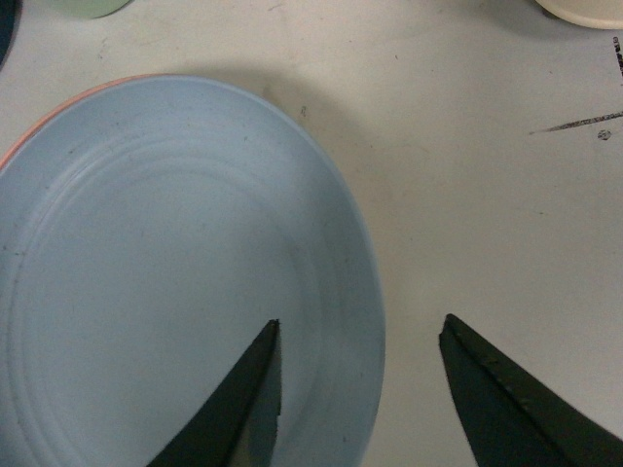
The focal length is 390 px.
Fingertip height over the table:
82 mm
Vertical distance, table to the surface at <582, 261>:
0 mm
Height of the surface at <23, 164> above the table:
34 mm
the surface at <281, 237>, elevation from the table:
17 mm
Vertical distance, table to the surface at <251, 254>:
16 mm
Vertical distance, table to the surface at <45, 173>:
27 mm
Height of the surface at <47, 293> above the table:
20 mm
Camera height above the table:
182 mm
